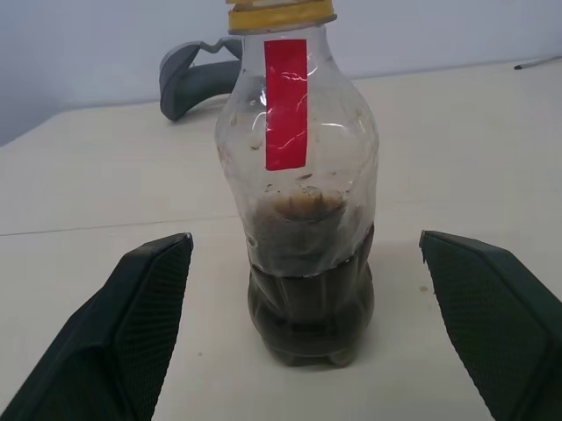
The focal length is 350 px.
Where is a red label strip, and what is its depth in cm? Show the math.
Position in the image: (285, 54)
Edges: (266, 105), (306, 105)
Apparent size = 306 - 266 = 40 px
Actual size ≈ 1.2 cm
Distance = focal length · actual size / apparent size = 350 · 1.2 / 40 = 10.5 cm
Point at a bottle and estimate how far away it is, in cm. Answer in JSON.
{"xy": [301, 262], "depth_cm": 13.4}
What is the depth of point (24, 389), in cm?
5.4
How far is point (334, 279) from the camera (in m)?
0.140
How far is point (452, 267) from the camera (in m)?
0.086
